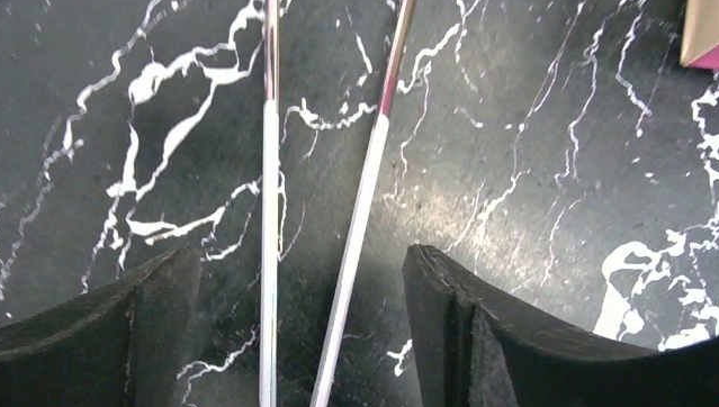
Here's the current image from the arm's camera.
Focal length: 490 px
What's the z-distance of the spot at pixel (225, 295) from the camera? approx. 20.0 cm
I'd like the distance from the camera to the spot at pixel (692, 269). approx. 20.1 cm
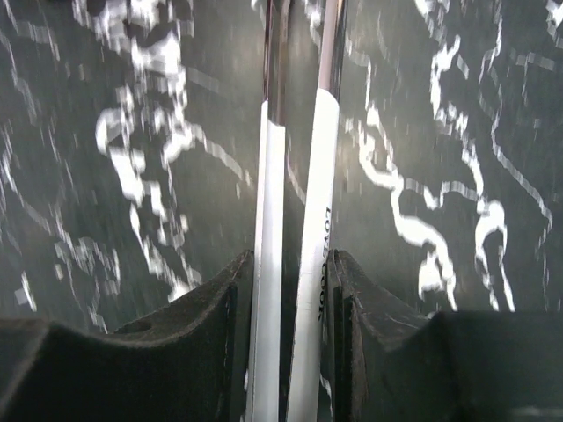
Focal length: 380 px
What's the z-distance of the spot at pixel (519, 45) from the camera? approx. 22.0 cm
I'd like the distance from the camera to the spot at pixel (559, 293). approx. 20.9 cm
